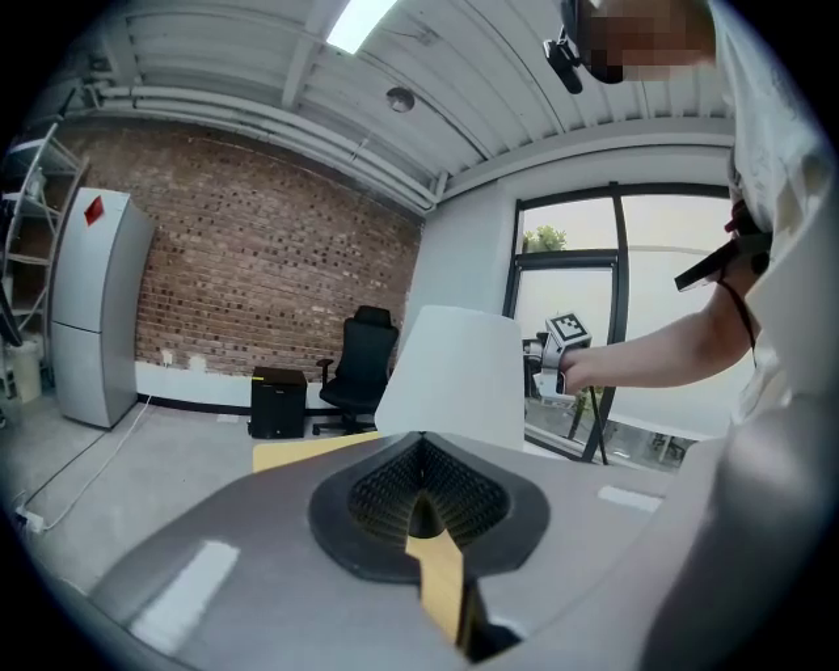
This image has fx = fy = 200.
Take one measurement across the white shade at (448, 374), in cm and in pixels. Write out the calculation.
Physical size ~ 15.2 cm
Endpoints: (397, 368), (522, 383)
Size in the image = sqrt((522 - 397)**2 + (383 - 368)**2) = 126 px
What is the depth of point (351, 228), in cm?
184.7
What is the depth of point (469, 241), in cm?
182.4
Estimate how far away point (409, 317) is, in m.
2.34
